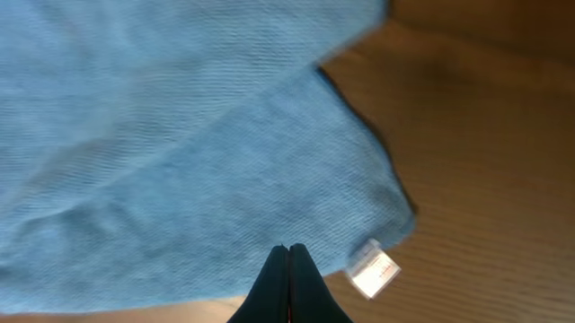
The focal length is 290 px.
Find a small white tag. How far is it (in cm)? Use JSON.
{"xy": [372, 269], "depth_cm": 17.1}
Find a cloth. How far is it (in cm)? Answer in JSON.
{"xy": [192, 157], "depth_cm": 17.1}
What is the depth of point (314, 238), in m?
0.171
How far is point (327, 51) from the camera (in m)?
0.150
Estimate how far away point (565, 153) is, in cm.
14.5
